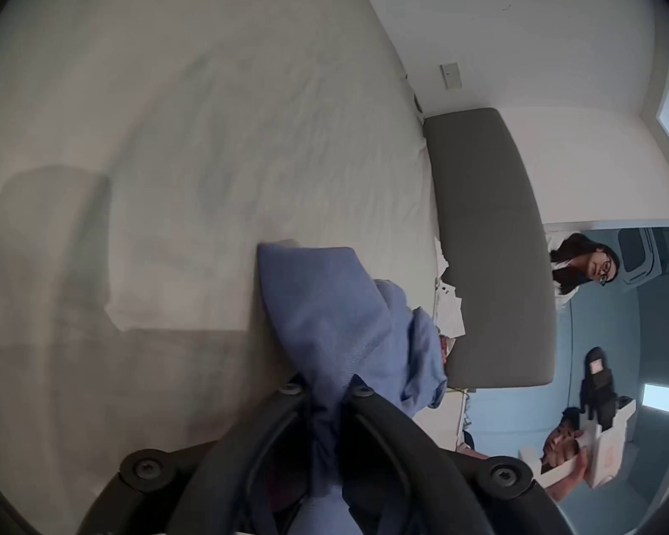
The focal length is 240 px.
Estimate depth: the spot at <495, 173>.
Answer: 92.9 centimetres
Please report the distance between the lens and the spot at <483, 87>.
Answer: 94.3 centimetres
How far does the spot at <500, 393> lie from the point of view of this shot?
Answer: 272.6 centimetres
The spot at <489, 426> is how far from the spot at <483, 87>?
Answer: 403.9 centimetres
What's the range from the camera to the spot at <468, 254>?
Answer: 91.1 centimetres
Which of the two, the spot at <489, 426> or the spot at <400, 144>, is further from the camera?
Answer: the spot at <489, 426>
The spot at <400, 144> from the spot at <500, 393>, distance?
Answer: 393.7 centimetres
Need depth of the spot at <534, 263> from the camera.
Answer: 74.7 centimetres
